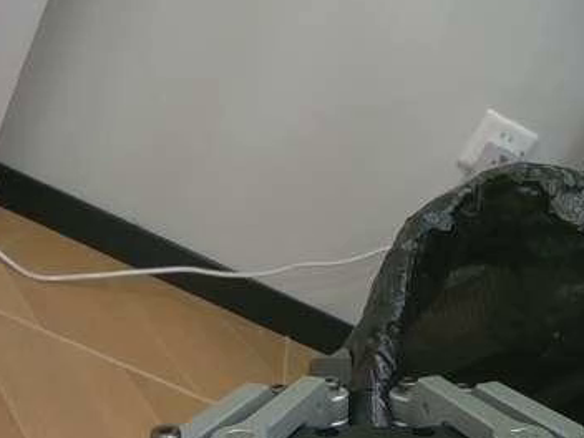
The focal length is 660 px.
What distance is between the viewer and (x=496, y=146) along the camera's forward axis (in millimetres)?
874

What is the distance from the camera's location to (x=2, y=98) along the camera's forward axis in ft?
2.234

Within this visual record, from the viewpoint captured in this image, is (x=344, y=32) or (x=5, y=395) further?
(x=344, y=32)

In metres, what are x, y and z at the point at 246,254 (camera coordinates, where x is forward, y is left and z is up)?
(0.948, 0.065, -0.051)

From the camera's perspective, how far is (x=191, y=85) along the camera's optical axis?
881 millimetres

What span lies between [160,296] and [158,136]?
8.61 inches

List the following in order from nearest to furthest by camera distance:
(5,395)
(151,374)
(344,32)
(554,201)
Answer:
(554,201) < (5,395) < (151,374) < (344,32)

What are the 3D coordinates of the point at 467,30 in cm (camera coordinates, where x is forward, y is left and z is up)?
(84.7, -23.0, 24.8)

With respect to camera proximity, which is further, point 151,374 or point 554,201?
point 151,374

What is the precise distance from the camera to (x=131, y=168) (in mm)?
918

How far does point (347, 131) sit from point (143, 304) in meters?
0.357

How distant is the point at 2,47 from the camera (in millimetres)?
620

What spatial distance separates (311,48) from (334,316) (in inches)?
15.20

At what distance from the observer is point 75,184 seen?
92.8cm

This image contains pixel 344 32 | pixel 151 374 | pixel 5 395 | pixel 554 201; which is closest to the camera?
pixel 554 201

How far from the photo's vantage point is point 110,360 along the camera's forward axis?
0.746 metres

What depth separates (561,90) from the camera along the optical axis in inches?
34.10

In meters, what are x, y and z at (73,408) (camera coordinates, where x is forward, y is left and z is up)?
(0.653, 0.214, -0.187)

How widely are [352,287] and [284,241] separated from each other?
0.401 ft

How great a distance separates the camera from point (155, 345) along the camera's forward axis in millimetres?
809

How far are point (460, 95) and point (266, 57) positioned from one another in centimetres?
26.5

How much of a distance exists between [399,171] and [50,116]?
0.481 metres
